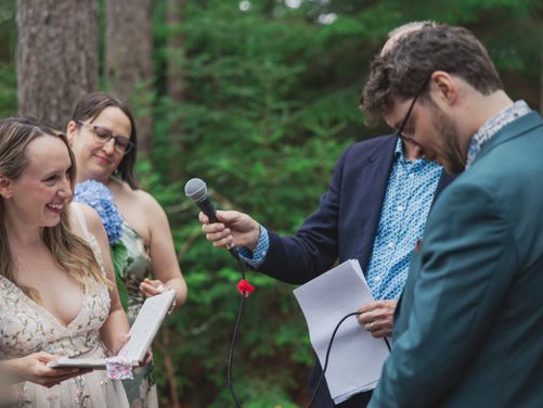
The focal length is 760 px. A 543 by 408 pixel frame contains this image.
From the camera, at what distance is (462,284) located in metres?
1.86

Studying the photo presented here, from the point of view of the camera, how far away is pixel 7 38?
371 inches

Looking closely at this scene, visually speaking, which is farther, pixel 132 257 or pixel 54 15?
pixel 54 15

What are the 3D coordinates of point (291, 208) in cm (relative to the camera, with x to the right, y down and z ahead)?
(20, 5, 766)

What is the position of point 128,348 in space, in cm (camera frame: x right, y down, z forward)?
(-53, 54, 282)

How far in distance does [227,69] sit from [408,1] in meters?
2.64

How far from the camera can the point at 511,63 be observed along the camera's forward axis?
9570 mm

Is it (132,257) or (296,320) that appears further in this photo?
(296,320)

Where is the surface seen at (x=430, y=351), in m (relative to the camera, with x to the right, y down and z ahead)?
(0.40, 0.36, 1.90)

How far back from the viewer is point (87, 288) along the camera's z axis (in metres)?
3.00

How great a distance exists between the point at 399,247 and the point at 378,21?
698 cm

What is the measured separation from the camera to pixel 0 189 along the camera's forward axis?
293cm

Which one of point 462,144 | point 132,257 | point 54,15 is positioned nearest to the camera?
point 462,144

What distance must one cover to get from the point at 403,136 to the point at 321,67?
857cm

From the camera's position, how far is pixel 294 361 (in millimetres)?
7984

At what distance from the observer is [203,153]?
8472 mm

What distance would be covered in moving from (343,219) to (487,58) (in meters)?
1.19

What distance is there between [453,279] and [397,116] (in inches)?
20.6

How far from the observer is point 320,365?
306cm

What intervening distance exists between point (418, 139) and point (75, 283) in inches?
61.9

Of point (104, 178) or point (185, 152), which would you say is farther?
point (185, 152)

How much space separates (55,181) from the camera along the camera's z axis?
2965 mm

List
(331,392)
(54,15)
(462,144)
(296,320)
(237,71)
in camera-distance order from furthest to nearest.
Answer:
(237,71)
(296,320)
(54,15)
(331,392)
(462,144)
